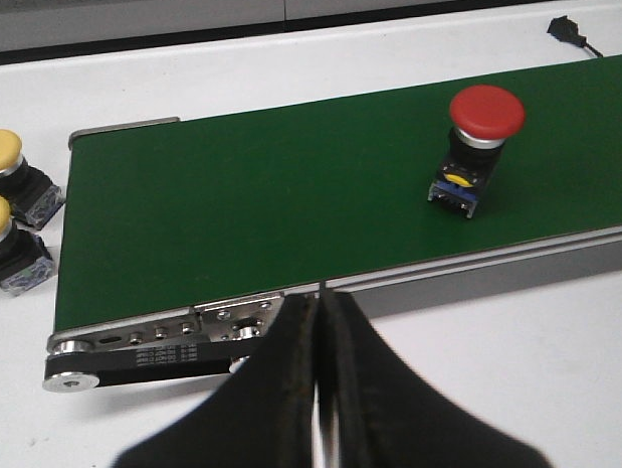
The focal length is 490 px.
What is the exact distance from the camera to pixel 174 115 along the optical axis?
0.462 metres

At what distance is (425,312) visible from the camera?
1.170 feet

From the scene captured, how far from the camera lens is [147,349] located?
27.9 cm

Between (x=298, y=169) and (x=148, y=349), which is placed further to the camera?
(x=298, y=169)

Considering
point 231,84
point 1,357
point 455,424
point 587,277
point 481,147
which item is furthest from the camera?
point 231,84

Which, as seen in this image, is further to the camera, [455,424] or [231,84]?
[231,84]

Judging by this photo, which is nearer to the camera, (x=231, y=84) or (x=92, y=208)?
(x=92, y=208)

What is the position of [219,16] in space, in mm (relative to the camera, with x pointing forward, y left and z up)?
(510, 96, 227)

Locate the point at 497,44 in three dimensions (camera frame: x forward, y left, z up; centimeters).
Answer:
(51.5, -19.8, 20.0)

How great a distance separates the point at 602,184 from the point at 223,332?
264 mm

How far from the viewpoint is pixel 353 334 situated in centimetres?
9.6

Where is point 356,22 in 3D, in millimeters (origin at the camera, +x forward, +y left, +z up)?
(540, -50, 235)

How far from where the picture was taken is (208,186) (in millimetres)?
329

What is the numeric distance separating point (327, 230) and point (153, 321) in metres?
0.114

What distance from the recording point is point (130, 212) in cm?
31.8

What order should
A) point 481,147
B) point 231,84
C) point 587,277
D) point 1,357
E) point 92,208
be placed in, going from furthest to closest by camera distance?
point 231,84
point 587,277
point 1,357
point 92,208
point 481,147

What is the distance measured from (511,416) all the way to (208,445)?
0.305 m

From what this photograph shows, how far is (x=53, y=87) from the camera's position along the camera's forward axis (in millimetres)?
482

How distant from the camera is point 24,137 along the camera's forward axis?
0.447 meters

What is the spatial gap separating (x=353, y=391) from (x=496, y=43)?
0.529 meters

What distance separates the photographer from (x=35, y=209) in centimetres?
38.2

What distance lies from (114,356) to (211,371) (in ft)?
0.193

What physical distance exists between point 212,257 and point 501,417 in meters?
0.207
